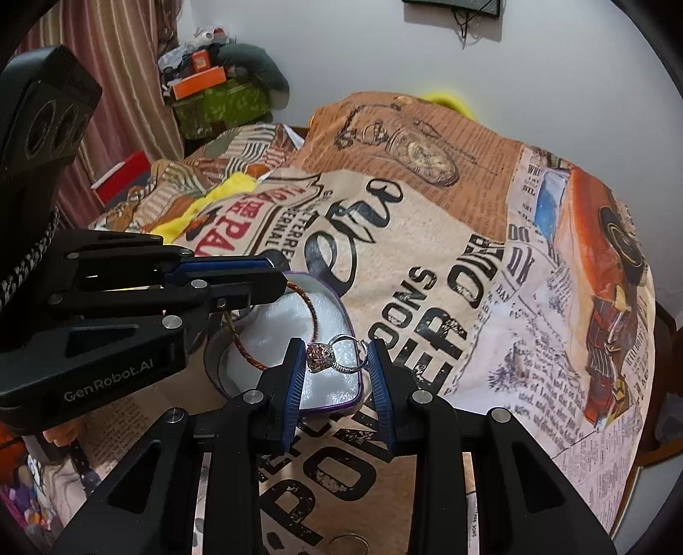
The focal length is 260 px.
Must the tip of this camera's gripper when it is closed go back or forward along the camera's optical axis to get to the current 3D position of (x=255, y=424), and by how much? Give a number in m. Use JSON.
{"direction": "back", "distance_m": 0.060}

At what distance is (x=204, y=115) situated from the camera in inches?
42.93

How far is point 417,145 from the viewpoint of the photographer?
0.377m

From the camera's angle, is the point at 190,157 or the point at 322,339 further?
the point at 190,157

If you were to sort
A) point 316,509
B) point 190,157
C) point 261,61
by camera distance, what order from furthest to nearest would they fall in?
point 261,61, point 190,157, point 316,509

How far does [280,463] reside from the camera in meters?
0.127

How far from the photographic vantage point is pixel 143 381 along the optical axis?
0.061 metres

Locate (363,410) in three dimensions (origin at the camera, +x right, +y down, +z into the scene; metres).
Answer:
(0.021, 0.087, 0.165)

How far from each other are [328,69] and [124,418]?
1515 mm

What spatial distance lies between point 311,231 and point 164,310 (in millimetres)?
168

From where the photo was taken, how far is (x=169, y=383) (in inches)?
6.30

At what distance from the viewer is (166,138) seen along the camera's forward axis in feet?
4.064

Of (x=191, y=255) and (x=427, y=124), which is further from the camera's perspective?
(x=427, y=124)

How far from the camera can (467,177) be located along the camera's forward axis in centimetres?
38.3

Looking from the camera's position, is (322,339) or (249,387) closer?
(249,387)

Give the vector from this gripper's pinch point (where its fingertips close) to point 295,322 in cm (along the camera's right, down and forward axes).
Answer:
(-2.7, -1.0, 4.9)

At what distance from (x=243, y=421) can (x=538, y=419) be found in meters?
0.189

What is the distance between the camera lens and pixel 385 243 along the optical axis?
23.6cm

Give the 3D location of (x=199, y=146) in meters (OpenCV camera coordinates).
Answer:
(-0.848, -0.862, 1.358)

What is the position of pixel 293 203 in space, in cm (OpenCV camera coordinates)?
(-4.7, -9.4, 30.0)

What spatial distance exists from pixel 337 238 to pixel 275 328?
97 millimetres

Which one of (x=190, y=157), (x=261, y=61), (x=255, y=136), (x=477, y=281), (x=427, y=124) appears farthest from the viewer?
(x=261, y=61)

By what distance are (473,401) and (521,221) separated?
0.928 ft

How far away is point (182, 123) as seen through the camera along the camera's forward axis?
1.213m

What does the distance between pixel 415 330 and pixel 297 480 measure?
131mm

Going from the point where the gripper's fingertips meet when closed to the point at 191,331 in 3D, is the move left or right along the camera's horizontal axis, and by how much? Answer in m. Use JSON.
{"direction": "left", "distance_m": 0.050}

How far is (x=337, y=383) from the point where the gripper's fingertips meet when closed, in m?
0.034
